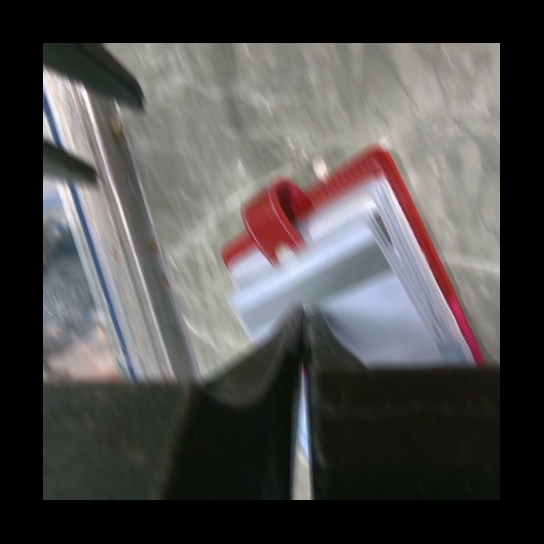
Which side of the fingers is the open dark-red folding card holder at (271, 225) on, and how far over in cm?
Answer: It comes to 1.6 cm to the left.
